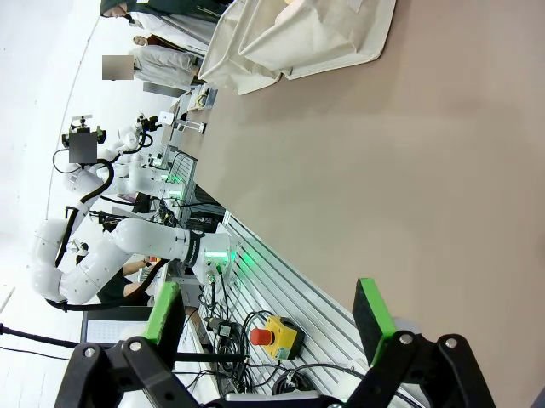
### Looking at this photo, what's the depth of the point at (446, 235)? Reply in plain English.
The depth of the point at (446, 235) is 10.0 inches.

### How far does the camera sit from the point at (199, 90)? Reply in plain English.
Along the camera's viewing axis, the point at (199, 90) is 94.3 inches out.

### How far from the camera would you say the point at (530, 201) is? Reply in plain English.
The point at (530, 201) is at a depth of 7.3 inches.

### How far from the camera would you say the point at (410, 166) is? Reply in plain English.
Relative to the camera, the point at (410, 166) sits at a depth of 12.1 inches.

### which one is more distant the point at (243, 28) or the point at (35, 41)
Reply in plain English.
In this photo, of the point at (243, 28) and the point at (35, 41), the more distant one is the point at (35, 41).

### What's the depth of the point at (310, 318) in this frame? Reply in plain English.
Measured from the camera, the point at (310, 318) is 24.7 inches away.

